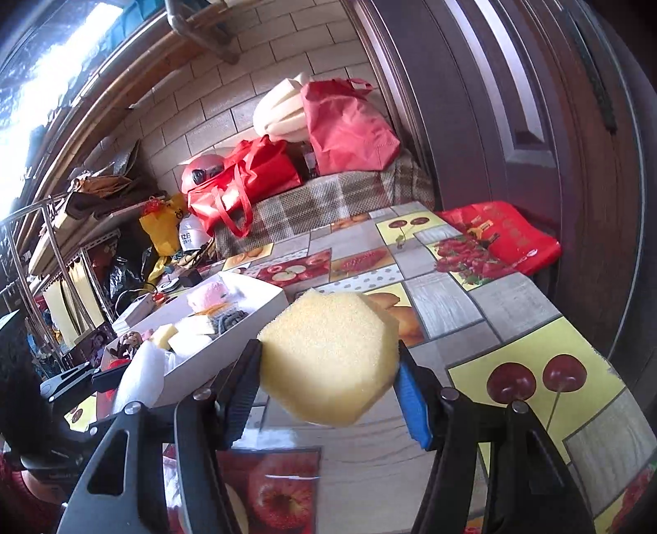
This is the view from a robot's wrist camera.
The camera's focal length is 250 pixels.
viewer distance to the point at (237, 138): 100.2 cm.
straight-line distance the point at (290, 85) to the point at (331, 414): 85.5 cm.
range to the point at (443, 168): 65.0 cm.
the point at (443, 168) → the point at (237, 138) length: 87.9 cm.
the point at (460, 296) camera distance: 24.2 cm.
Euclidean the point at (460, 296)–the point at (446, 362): 8.8 cm.
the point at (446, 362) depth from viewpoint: 18.1 cm.
